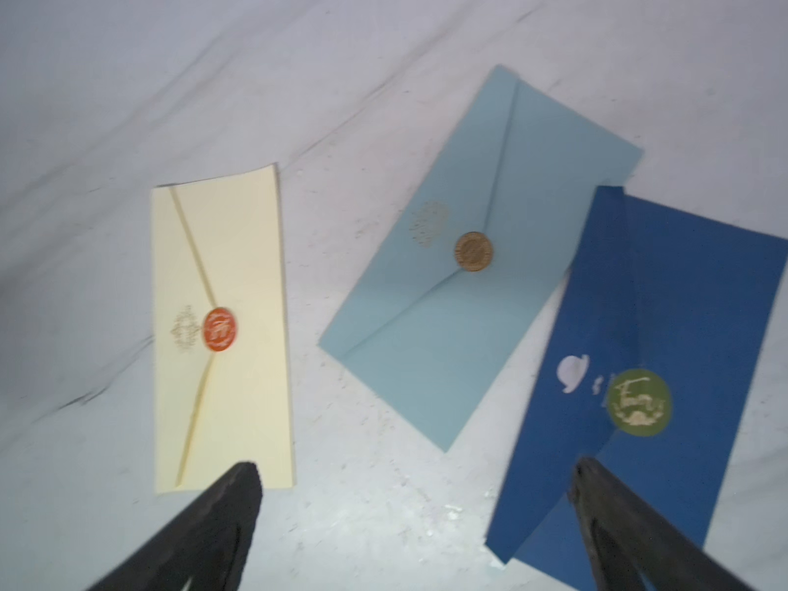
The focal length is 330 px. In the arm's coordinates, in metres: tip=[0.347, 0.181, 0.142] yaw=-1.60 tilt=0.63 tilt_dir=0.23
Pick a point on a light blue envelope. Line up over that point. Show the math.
Light blue envelope: pixel (428, 327)
Going straight down, the gripper lands at: (448, 399)
Gap right in the picture ≈ -0.013 m
Gap up in the picture ≈ 0.044 m
Picture right, in the arm's axes = (cos(yaw), sin(yaw)) = (cos(-1.60), sin(-1.60)) = (-0.029, -1.000)
Picture up, in the arm's axes = (-sin(yaw), cos(yaw)) = (1.000, -0.029)
Move = gap right × picture right + gap up × picture up = -0.013 × (-0.029, -1.000) + 0.044 × (1.000, -0.029) = (0.044, 0.012) m
Goal = tip + move = (0.347, 0.181) + (0.044, 0.012) = (0.391, 0.193) m
Length of the move = √(0.044² + 0.012²) = 0.046 m
Lined up before moving (within 0.02 m)? 0.046 ≥ 0.02, so no
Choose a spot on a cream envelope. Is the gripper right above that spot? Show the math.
Cream envelope: pixel (221, 349)
Going straight down, the gripper lands at: (448, 399)
Gap right in the picture ≈ -0.174 m
Gap up in the picture ≈ 0.027 m
Picture right, in the arm's axes = (cos(yaw), sin(yaw)) = (cos(-1.60), sin(-1.60)) = (-0.029, -1.000)
Picture up, in the arm's axes = (-sin(yaw), cos(yaw)) = (1.000, -0.029)
Move = gap right × picture right + gap up × picture up = -0.174 × (-0.029, -1.000) + 0.027 × (1.000, -0.029) = (0.032, 0.173) m
Goal = tip + move = (0.347, 0.181) + (0.032, 0.173) = (0.379, 0.354) m
Length of the move = √(0.032² + 0.173²) = 0.176 m
Lined up (within 0.02 m)? 0.176 ≥ 0.02, so no
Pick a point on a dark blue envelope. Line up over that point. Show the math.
Dark blue envelope: pixel (668, 300)
Going straight down, the gripper lands at: (448, 399)
Gap right in the picture ≈ 0.133 m
Gap up in the picture ≈ 0.059 m
Picture right, in the arm's axes = (cos(yaw), sin(yaw)) = (cos(-1.60), sin(-1.60)) = (-0.029, -1.000)
Picture up, in the arm's axes = (-sin(yaw), cos(yaw)) = (1.000, -0.029)
Move = gap right × picture right + gap up × picture up = 0.133 × (-0.029, -1.000) + 0.059 × (1.000, -0.029) = (0.055, -0.135) m
Goal = tip + move = (0.347, 0.181) + (0.055, -0.135) = (0.402, 0.046) m
Length of the move = √(0.055² + (-0.135)²) = 0.146 m
Lined up before moving (within 0.02 m)? 0.146 ≥ 0.02, so no
